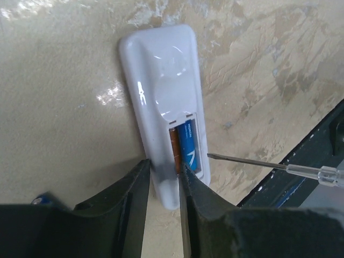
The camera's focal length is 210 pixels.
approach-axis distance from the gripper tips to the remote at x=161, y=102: 0.02 meters
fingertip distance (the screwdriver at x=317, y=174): 0.09 meters
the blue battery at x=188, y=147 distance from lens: 0.15 meters
